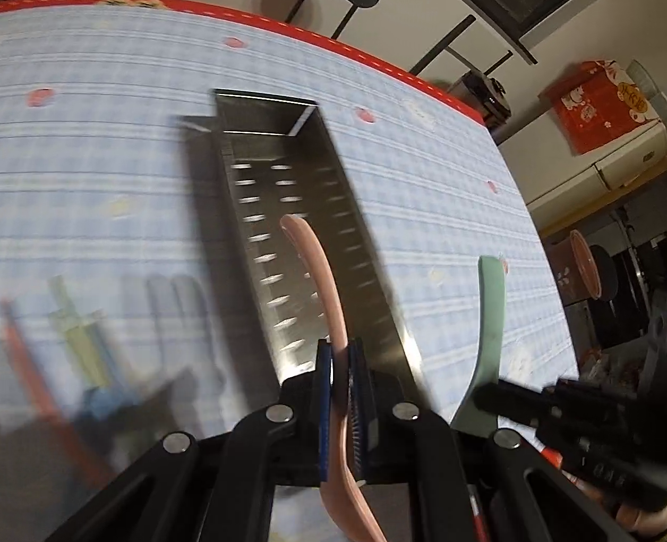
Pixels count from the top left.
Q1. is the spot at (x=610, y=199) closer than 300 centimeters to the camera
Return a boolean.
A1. True

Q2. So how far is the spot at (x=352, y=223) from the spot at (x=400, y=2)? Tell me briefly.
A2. About 123.2 centimeters, straight-line.

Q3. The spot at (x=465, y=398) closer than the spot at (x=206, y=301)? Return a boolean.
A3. True

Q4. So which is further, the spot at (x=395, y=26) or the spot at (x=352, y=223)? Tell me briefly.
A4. That's the spot at (x=395, y=26).

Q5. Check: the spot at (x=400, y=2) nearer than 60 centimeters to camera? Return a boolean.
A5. False

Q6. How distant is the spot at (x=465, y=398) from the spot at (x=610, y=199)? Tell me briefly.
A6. About 212.8 centimeters, straight-line.

